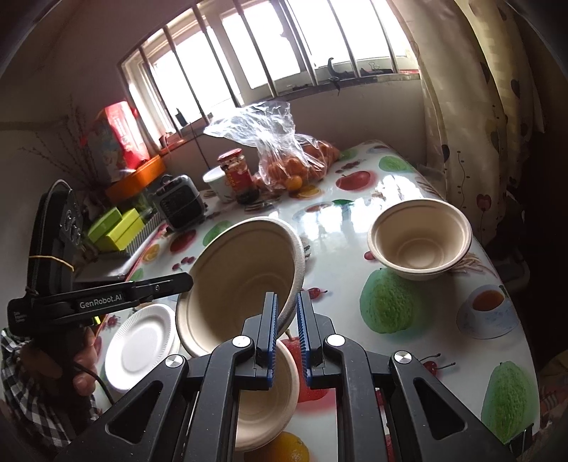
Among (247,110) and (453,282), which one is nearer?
(453,282)

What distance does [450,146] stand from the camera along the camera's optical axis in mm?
357

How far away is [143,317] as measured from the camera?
32.1 centimetres

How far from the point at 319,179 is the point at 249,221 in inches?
14.04

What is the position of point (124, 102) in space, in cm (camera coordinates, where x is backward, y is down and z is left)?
(-57.6, -56.9, 65.3)

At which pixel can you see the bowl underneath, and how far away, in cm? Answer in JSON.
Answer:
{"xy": [269, 397], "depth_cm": 18.4}

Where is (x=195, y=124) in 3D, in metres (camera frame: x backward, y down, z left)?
(-0.705, -0.448, 0.337)

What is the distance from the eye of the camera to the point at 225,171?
494 millimetres

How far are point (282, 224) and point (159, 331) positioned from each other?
0.930ft

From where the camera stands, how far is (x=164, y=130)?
788 millimetres

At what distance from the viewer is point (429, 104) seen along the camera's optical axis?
1.485 feet

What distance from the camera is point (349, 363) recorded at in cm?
6.5

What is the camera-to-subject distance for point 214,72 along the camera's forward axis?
0.577 meters

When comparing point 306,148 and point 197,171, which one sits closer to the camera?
point 306,148

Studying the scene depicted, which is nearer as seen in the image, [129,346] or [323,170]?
[129,346]

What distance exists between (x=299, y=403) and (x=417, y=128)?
31.05 inches

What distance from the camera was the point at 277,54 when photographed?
562 millimetres

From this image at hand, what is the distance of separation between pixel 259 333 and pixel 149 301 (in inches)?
4.31
